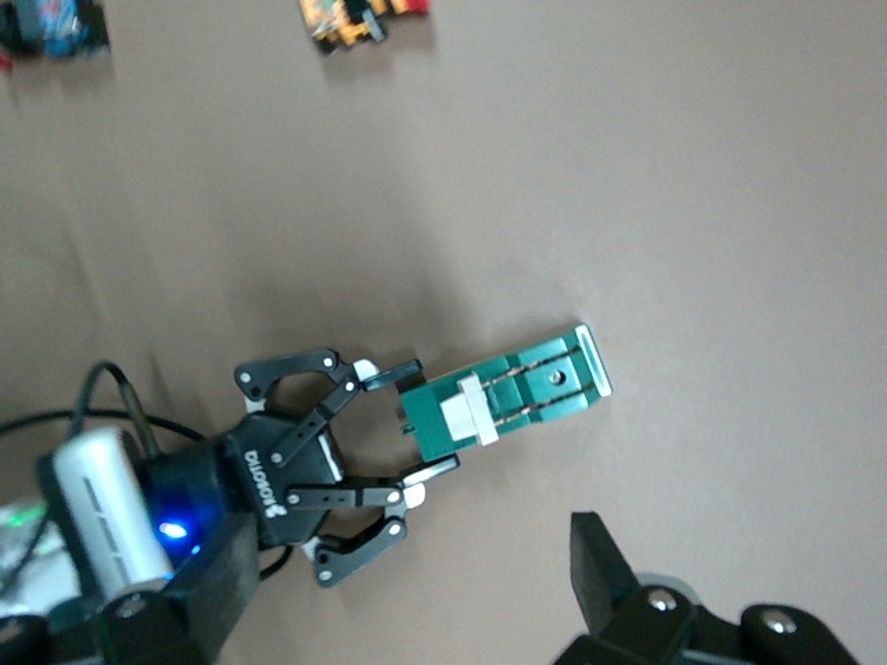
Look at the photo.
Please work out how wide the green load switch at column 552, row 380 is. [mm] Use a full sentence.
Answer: Width-wise, the green load switch at column 552, row 380 comes in at 43 millimetres.
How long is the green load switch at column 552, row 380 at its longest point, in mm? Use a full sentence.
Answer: At full length, the green load switch at column 552, row 380 measures close to 121 millimetres.
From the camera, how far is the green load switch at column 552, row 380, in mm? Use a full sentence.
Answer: Along the camera's viewing axis, the green load switch at column 552, row 380 is 302 millimetres out.
